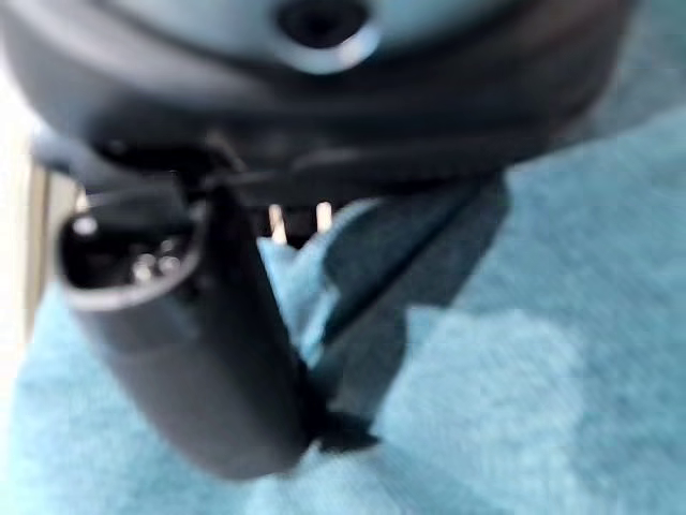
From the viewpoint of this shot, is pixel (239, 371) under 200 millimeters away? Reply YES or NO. YES.
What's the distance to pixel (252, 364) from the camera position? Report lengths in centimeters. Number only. 6.8
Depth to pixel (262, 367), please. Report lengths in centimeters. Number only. 7.1
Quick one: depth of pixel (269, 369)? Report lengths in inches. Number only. 2.9
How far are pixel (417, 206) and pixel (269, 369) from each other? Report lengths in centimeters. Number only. 5.0
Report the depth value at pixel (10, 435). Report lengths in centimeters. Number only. 8.5
